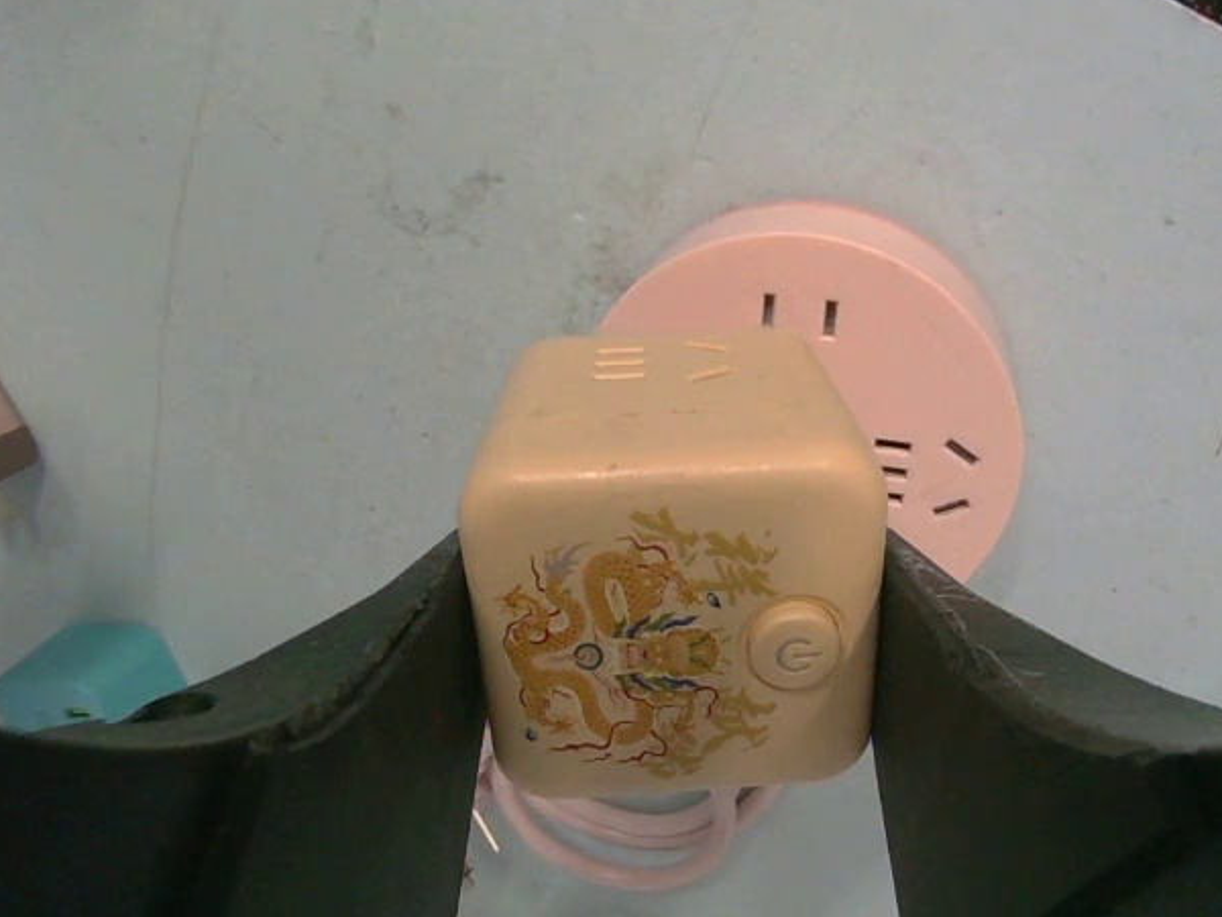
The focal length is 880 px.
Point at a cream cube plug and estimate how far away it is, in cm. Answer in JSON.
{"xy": [671, 510], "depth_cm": 11.0}
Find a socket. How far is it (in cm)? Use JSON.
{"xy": [809, 267], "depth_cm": 17.5}
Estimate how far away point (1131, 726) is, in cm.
6.2
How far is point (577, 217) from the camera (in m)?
0.21
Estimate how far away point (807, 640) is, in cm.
11.5
